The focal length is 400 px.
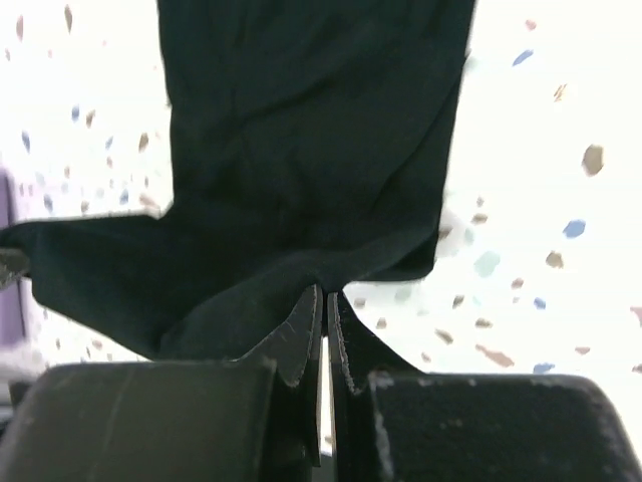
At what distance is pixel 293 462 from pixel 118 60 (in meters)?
0.42

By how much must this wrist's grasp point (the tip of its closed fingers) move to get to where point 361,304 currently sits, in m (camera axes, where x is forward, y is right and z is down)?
(0.180, 0.029, 0.030)

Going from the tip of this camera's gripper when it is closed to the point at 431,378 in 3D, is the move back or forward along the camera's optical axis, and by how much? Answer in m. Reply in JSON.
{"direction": "back", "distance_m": 0.116}

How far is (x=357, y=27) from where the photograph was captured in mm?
280

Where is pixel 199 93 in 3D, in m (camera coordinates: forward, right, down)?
(0.342, -0.113, -0.134)

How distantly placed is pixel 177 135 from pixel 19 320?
14.15 inches

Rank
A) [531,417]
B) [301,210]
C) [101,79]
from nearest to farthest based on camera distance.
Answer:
1. [531,417]
2. [301,210]
3. [101,79]

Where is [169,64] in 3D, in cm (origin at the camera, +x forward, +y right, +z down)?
(34.8, -14.3, -16.2)

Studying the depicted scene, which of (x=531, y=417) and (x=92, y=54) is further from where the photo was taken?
(x=92, y=54)

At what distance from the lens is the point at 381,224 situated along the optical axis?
0.989 ft

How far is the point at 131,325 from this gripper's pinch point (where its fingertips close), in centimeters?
11.4

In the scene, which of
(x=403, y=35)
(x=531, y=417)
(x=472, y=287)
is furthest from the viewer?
(x=472, y=287)

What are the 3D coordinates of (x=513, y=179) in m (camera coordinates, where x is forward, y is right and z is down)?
(0.270, 0.127, -0.047)

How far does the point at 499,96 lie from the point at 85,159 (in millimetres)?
402

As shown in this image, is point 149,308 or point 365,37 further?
point 365,37

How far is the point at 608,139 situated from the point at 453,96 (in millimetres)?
100

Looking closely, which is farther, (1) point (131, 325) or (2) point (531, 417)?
(1) point (131, 325)

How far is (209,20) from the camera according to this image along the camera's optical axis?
12.81 inches

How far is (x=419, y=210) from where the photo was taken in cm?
29.2

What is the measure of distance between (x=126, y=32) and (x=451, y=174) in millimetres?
324

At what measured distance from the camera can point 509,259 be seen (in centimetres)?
28.0

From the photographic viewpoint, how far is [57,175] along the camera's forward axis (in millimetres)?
435

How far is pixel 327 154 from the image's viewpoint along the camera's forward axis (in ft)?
1.01

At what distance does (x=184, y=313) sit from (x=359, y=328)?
0.14m

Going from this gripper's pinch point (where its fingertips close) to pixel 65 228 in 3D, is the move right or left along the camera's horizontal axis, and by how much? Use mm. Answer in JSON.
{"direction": "left", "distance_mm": 149}

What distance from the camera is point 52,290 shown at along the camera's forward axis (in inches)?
8.24

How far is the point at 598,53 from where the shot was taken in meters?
0.24
